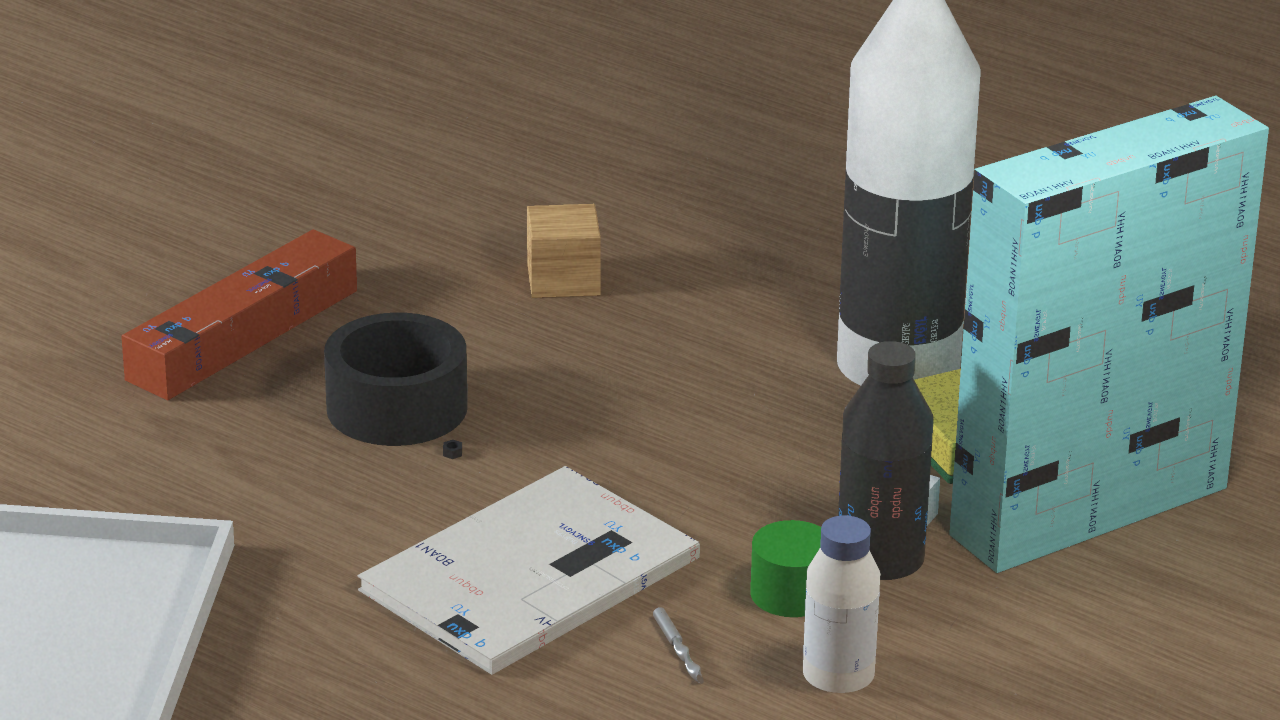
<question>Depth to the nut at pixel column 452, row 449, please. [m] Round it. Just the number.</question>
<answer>2.4</answer>
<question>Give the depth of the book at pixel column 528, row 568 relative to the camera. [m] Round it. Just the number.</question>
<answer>2.3</answer>
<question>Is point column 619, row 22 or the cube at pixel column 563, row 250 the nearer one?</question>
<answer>cube at pixel column 563, row 250</answer>
